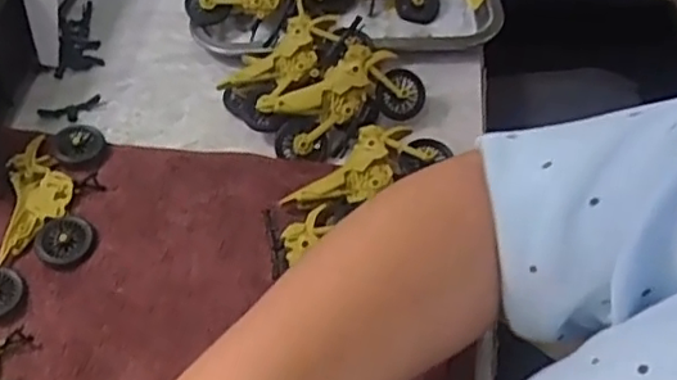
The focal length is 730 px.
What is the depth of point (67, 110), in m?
0.580
